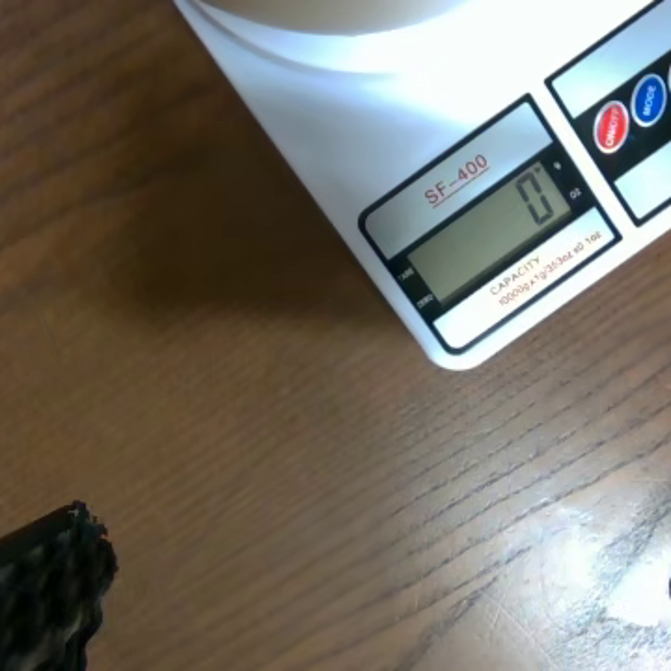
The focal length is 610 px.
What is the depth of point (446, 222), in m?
0.19
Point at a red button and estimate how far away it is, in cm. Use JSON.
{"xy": [612, 122], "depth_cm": 19.1}
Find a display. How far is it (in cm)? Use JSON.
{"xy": [522, 211], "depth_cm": 19.3}
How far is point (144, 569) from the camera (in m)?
0.22
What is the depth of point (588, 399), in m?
0.21
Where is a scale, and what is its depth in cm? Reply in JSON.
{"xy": [506, 136], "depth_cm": 19.0}
